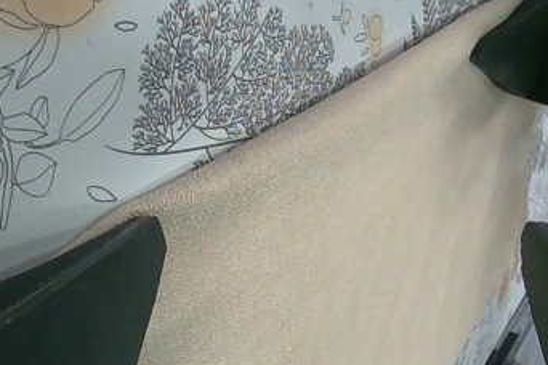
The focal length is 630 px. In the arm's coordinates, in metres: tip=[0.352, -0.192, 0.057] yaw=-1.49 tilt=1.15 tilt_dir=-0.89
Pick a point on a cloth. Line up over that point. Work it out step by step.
Cloth: pixel (343, 247)
Where the gripper would land: (205, 200)
Offset right in the image ≈ 0.080 m
Offset up in the image ≈ -0.051 m
Image right, in the arm's axes = (cos(yaw), sin(yaw)) = (cos(-1.49), sin(-1.49)) = (0.081, -0.997)
Image up, in the arm's axes = (-sin(yaw), cos(yaw)) = (0.997, 0.081)
Move = offset right × image right + offset up × image up = 0.080 × (0.081, -0.997) + (-0.051) × (0.997, 0.081) = (-0.044, -0.084) m
Goal = tip + move = (0.352, -0.192) + (-0.044, -0.084) = (0.308, -0.276) m
Length of the move = √((-0.044)² + (-0.084)²) = 0.095 m
Lined up before moving (within 0.02 m)? 0.095 ≥ 0.02, so no
